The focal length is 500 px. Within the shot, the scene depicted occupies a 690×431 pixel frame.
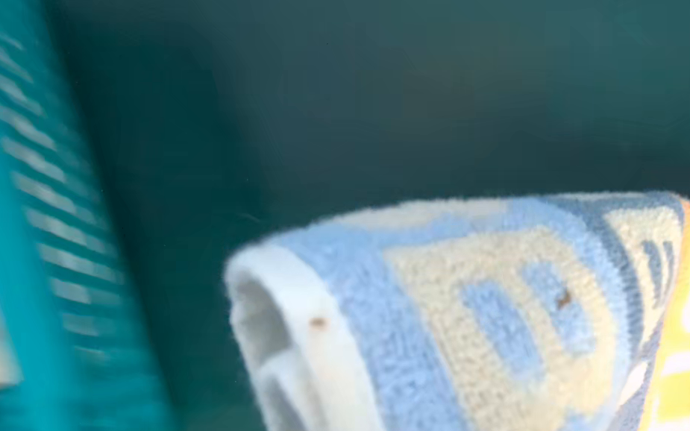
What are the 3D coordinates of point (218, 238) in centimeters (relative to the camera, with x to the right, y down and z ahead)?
(-5.3, 1.2, 24.5)

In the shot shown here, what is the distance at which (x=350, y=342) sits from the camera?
0.074 meters

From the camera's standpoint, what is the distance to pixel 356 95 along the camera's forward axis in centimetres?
23.7

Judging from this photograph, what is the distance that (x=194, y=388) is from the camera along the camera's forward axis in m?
0.242

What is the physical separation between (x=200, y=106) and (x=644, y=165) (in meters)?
0.197

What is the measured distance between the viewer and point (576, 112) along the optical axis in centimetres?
21.5

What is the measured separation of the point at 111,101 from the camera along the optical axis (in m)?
0.260

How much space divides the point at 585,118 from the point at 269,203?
144 mm

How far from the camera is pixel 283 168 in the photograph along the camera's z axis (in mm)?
241

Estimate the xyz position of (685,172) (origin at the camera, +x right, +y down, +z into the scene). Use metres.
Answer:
(0.150, -0.020, 0.201)

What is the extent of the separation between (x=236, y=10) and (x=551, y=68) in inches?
5.43

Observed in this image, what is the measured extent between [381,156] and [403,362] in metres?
0.163

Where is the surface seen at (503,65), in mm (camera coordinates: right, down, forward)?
(70, -61, 224)

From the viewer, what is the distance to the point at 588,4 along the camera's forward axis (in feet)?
0.715

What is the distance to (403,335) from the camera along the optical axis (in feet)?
0.253

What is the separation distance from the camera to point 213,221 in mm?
246

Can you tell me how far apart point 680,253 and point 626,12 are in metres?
0.117

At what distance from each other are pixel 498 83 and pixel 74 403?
0.611ft
